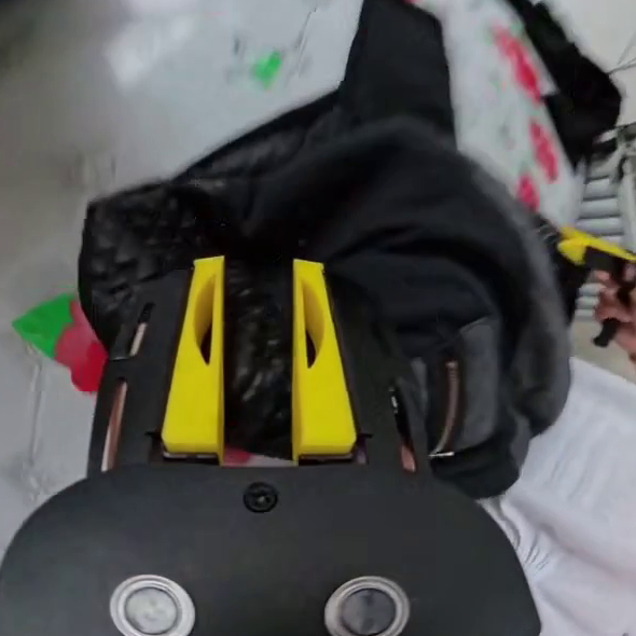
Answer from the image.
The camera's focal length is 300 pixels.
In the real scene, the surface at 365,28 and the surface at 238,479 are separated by 294 mm, point to point.
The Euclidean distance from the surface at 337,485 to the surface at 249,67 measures 206 mm.
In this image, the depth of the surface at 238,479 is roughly 54 mm.
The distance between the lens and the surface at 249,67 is 140 mm.
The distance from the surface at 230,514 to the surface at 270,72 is 213 mm.
